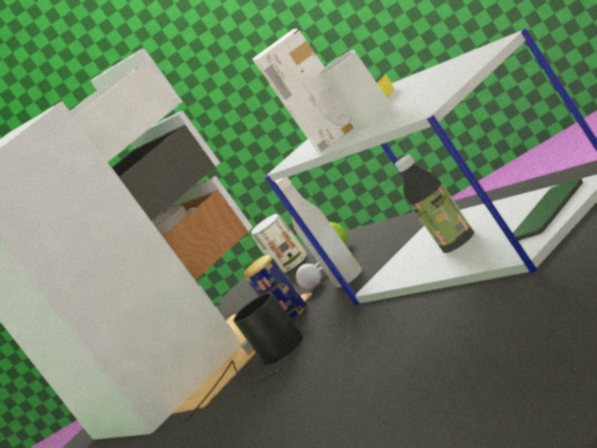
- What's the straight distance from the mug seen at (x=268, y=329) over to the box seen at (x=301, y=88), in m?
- 0.45 m.
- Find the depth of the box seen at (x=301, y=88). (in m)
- 2.25 m.
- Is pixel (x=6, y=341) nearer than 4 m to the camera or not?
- No.
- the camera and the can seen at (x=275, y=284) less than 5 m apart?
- Yes.
